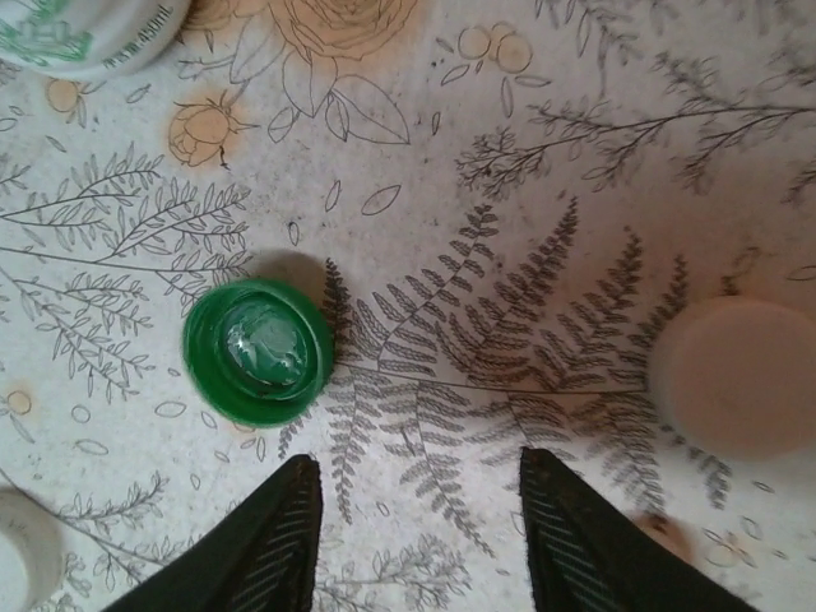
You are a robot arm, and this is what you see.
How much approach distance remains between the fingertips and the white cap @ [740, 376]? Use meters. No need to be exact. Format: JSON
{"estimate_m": 0.03}
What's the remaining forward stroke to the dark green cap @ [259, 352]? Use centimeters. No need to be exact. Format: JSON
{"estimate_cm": 5}
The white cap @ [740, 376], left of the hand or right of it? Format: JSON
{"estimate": "right"}
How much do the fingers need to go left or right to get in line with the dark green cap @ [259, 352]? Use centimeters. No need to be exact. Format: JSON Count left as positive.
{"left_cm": 5}
